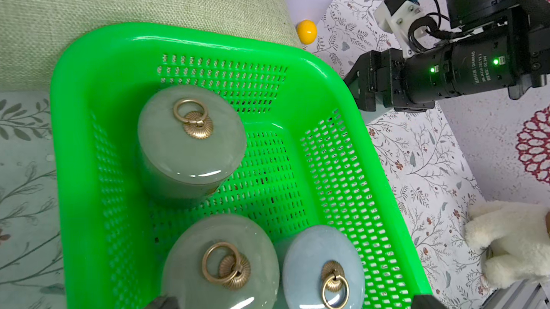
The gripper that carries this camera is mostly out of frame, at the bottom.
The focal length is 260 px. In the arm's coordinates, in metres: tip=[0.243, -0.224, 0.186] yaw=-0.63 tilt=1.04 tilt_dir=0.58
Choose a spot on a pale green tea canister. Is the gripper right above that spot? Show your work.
Pale green tea canister: pixel (192, 137)
Where the gripper would land: (234, 306)
Error right in the image ≈ -0.042 m
Error up in the image ≈ 0.100 m
Image right, in the arm's axes = (cos(yaw), sin(yaw)) = (cos(-0.63), sin(-0.63)) = (0.808, -0.589)
Image up, in the arm's axes = (-sin(yaw), cos(yaw)) = (0.589, 0.808)
Move = error right × image right + error up × image up = -0.042 × (0.808, -0.589) + 0.100 × (0.589, 0.808) = (0.025, 0.106) m
Target = tip + move = (0.243, -0.224) + (0.025, 0.106) = (0.268, -0.118) m
Distance to move = √(0.025² + 0.106²) = 0.109 m
Lined up (within 0.02 m)? 0.109 ≥ 0.02, so no
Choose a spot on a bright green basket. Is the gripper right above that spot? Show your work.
Bright green basket: pixel (310, 177)
Where the gripper would land: (234, 306)
Error right in the image ≈ 0.113 m
Error up in the image ≈ 0.139 m
Image right, in the arm's axes = (cos(yaw), sin(yaw)) = (cos(-0.63), sin(-0.63)) = (0.808, -0.589)
Image up, in the arm's axes = (-sin(yaw), cos(yaw)) = (0.589, 0.808)
Move = error right × image right + error up × image up = 0.113 × (0.808, -0.589) + 0.139 × (0.589, 0.808) = (0.173, 0.046) m
Target = tip + move = (0.243, -0.224) + (0.173, 0.046) = (0.416, -0.178) m
Distance to move = √(0.173² + 0.046²) = 0.179 m
Lined up (within 0.02 m)? 0.179 ≥ 0.02, so no
